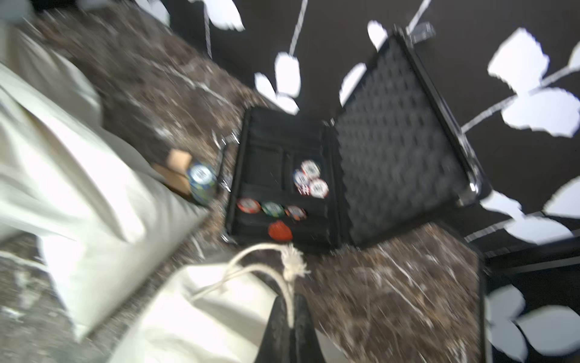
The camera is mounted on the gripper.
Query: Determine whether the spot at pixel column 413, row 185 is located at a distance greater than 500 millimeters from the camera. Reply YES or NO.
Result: NO
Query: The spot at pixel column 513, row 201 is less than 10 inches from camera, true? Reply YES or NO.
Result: NO
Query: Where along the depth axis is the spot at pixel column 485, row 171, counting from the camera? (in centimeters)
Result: 40.8 centimeters
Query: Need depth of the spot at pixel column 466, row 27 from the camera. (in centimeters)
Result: 30.3 centimeters
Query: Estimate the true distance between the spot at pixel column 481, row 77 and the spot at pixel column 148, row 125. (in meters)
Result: 0.592 meters
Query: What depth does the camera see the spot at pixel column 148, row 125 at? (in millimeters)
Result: 395 millimeters
